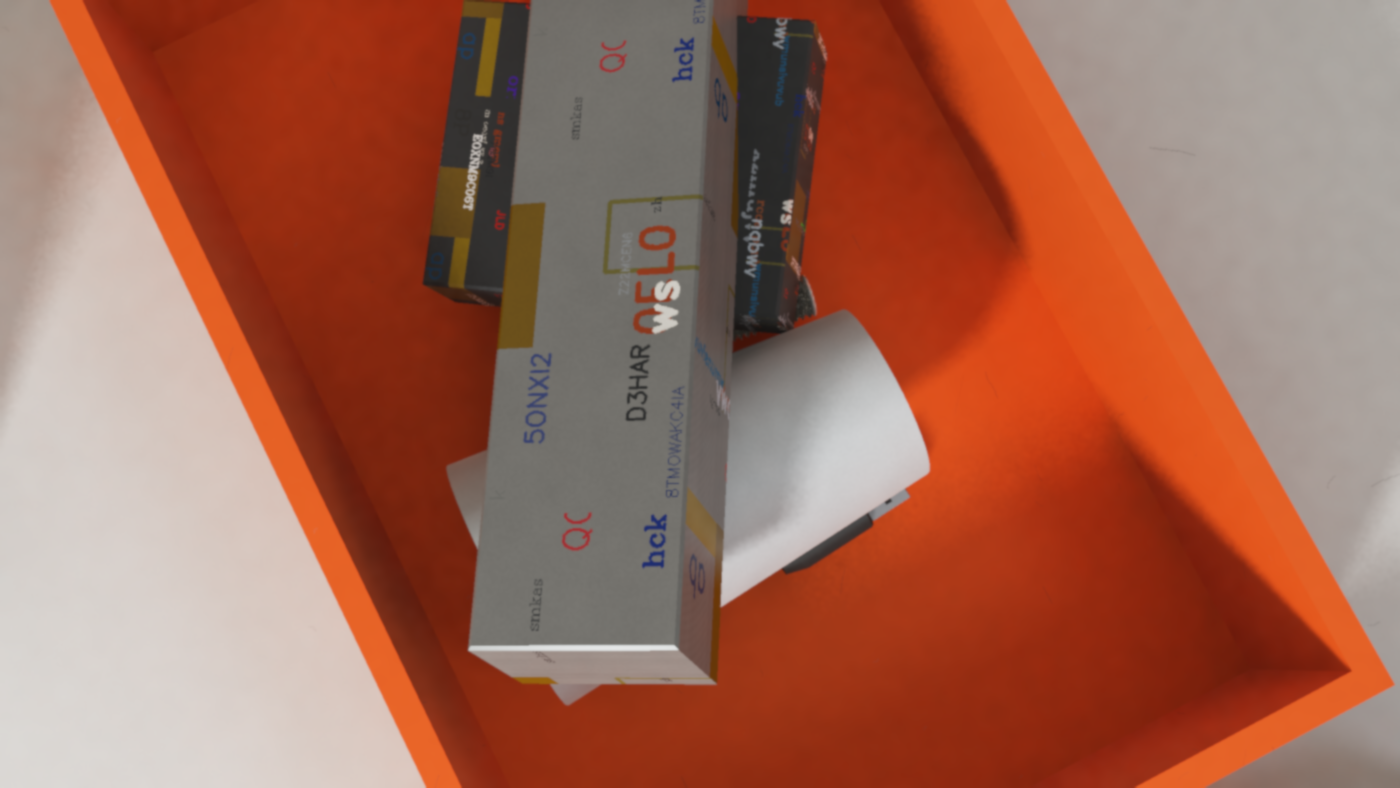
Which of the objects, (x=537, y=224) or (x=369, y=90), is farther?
(x=369, y=90)

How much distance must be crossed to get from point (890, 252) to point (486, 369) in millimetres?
114

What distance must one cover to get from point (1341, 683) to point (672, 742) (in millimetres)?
166

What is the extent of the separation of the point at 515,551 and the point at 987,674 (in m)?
0.15

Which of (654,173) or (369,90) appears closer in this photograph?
(654,173)

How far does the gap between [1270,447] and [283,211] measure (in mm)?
275

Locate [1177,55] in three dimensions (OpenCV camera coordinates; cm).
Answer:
(13.3, -9.4, 48.1)

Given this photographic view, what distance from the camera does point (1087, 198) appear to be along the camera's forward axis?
39.8 centimetres

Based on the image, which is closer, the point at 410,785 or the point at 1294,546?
the point at 1294,546

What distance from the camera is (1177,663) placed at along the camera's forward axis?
45.3cm

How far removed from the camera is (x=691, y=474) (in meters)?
0.36

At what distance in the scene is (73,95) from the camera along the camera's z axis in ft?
1.58

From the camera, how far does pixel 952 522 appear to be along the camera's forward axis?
1.504ft

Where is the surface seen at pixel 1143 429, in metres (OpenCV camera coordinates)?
(0.113, 0.009, 0.440)

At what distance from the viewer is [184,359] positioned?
0.47 m

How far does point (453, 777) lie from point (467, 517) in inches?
2.32

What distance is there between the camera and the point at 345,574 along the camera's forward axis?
385 mm

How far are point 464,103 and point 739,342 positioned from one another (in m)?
0.10

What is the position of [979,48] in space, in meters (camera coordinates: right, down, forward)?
(0.068, -0.084, 0.418)

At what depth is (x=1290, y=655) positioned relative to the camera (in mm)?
416

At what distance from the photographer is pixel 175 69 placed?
47.9 cm
